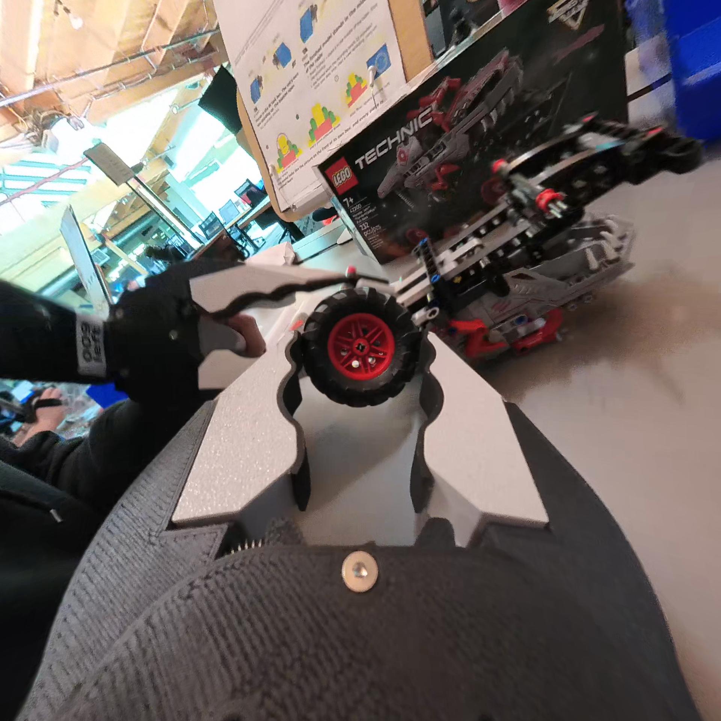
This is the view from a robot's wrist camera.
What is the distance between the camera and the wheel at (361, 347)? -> 5.5 inches
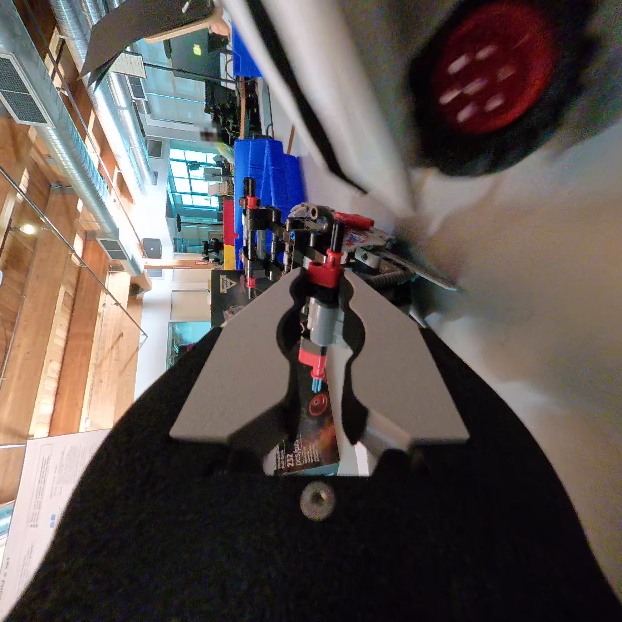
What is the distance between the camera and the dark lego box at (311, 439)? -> 13.3 inches
